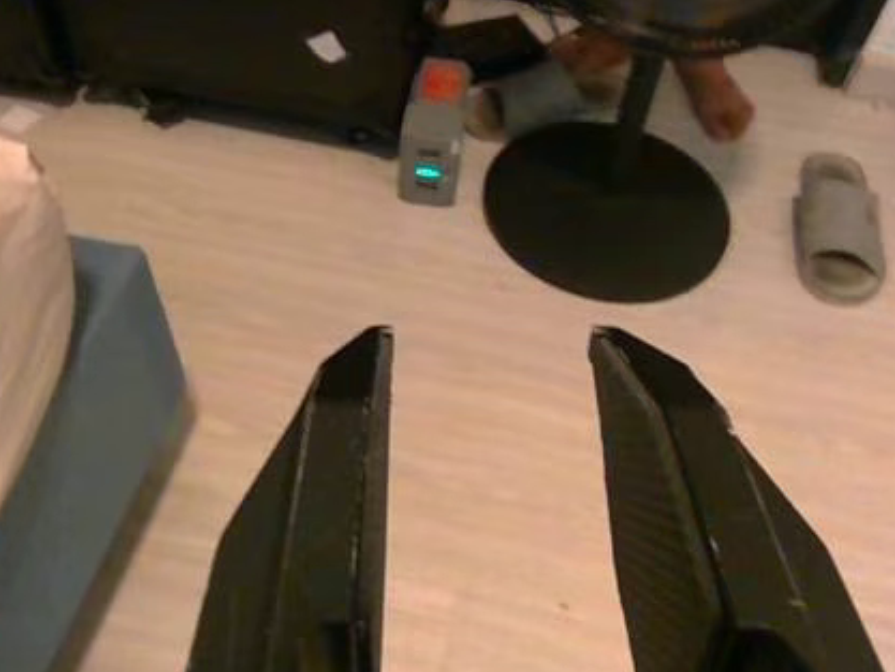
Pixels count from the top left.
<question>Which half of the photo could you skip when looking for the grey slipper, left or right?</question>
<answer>left</answer>
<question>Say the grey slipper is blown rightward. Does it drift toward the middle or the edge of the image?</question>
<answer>the edge</answer>
